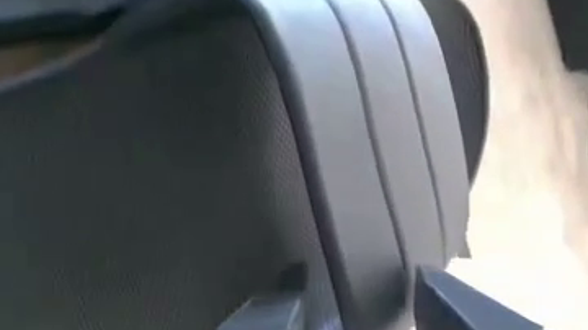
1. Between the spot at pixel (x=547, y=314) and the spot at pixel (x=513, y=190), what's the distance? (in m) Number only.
0.57
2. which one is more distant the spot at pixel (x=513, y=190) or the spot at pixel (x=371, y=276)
spot at pixel (x=513, y=190)
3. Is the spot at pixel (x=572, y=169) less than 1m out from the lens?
No
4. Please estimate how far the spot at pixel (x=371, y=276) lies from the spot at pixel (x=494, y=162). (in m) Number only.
2.04
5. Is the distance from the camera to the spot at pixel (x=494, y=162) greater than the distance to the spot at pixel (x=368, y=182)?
Yes
